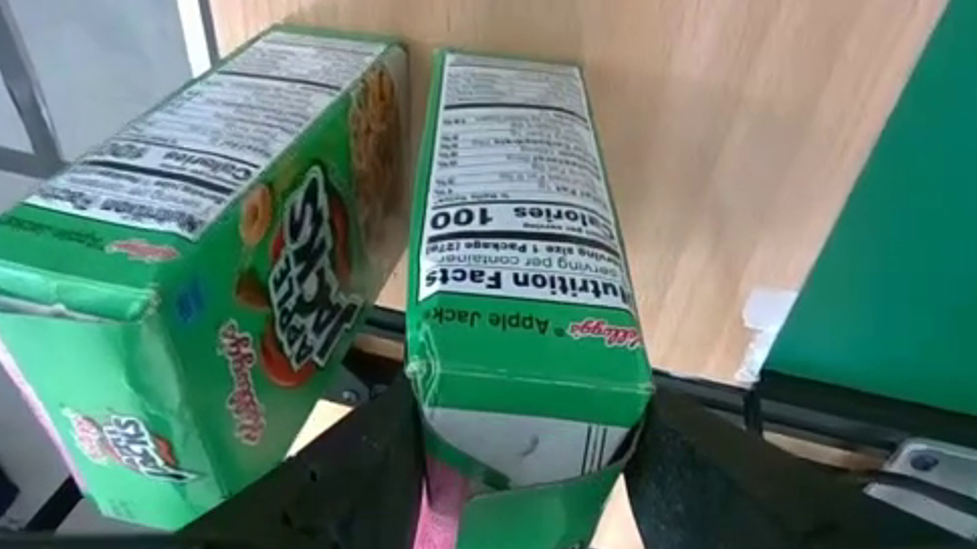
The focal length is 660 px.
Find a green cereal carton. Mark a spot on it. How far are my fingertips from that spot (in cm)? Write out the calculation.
Where the fingertips would meet: pixel (524, 401), depth: about 11.0 cm
Green cereal carton: pixel (168, 283), depth: about 10.3 cm
Forward = object depth - fingertip depth = 10.3 - 11.0 = -0.7 cm
Right of the fingertips: about -5.7 cm
Down from the fingertips: about -2.0 cm
Total distance = sqrt(forward^2 + right^2 + down^2) = sqrt((-0.7)^2 + (-5.7)^2 + (-2.0)^2) = 6.1 cm
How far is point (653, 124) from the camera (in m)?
0.183
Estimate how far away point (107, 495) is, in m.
0.136
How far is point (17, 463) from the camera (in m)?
2.642
